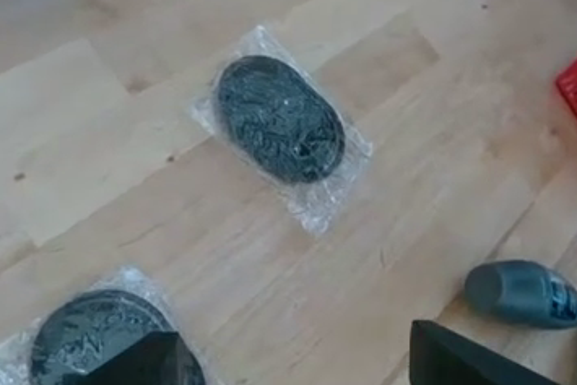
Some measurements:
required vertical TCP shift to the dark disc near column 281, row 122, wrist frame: Up: 1.4 centimetres.
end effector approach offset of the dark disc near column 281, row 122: 26.0 centimetres.
